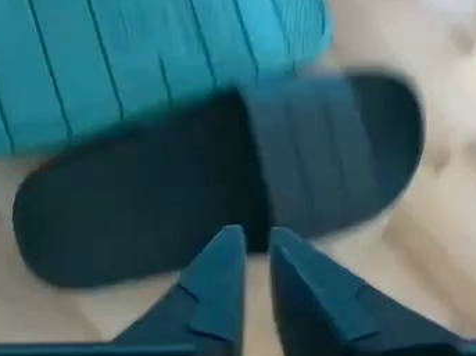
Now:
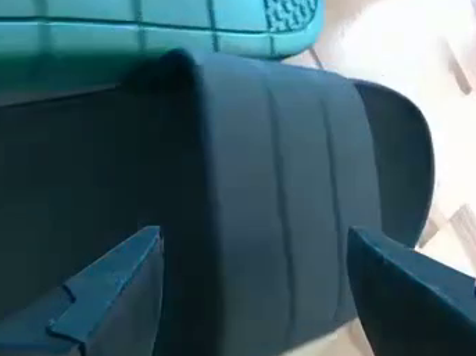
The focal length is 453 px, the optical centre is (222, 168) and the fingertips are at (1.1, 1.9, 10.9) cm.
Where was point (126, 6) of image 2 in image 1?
[203, 59]
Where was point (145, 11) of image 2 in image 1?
[212, 59]
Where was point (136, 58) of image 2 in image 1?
[216, 87]
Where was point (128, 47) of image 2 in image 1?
[207, 82]
